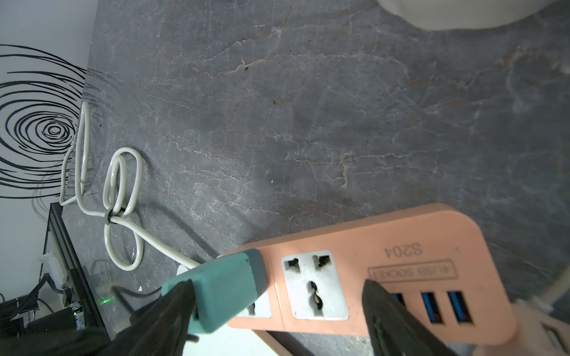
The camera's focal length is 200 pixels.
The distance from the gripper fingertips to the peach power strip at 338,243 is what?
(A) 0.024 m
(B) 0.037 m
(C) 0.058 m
B
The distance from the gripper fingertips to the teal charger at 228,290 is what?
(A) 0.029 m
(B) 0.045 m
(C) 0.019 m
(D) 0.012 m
A
